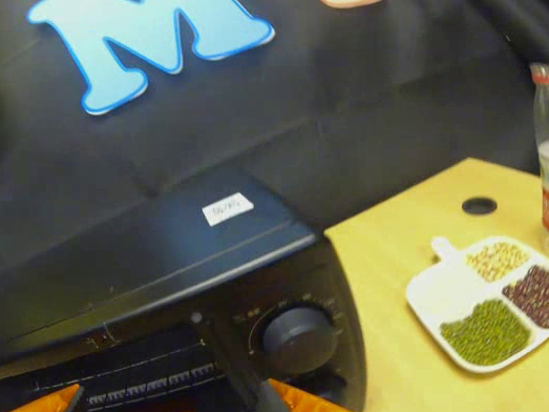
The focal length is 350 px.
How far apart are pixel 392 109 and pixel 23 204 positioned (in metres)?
0.625

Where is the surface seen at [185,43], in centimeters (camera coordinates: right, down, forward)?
(-10.9, -27.9, 43.8)

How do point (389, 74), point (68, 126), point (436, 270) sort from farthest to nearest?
point (389, 74) > point (68, 126) > point (436, 270)

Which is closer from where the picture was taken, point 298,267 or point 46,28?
point 298,267

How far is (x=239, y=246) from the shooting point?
15.2 cm

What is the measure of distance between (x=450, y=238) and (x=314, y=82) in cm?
31.2

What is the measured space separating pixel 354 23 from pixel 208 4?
9.51 inches

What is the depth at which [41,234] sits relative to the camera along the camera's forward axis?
1.427 feet

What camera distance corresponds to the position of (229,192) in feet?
0.804

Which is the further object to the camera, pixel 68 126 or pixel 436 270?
pixel 68 126

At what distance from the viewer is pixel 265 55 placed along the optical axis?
46.7 centimetres

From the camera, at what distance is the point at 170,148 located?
459mm

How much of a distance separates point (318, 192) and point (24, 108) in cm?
47.7

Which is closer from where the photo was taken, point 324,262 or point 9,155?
point 324,262

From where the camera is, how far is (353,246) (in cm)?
45.9

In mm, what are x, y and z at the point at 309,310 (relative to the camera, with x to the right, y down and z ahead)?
(18, 52, 146)

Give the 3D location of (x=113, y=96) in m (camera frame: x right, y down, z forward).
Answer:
(-0.216, -0.188, 0.423)

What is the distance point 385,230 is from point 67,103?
1.651ft

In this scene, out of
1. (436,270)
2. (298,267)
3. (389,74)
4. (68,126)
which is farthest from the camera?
(389,74)

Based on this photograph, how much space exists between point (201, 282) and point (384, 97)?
51.1cm

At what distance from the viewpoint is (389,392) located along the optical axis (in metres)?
0.222

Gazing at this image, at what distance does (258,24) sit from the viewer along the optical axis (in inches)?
17.92

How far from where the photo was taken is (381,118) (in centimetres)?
52.5
